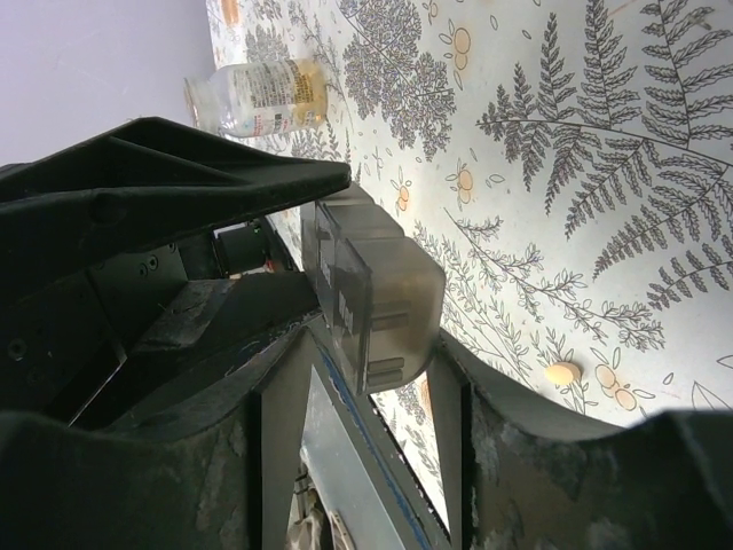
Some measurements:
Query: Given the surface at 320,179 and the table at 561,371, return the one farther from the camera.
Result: The table at 561,371 lies farther out.
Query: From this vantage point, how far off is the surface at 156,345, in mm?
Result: About 162 mm.
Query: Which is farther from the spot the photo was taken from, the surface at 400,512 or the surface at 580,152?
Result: That would be the surface at 400,512.
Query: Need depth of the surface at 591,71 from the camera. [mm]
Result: Looks like 143 mm.
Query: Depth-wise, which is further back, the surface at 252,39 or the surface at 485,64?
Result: That's the surface at 252,39.
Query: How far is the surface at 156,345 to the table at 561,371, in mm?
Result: Roughly 160 mm in a straight line.
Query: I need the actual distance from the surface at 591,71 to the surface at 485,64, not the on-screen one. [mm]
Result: Looks like 52 mm.
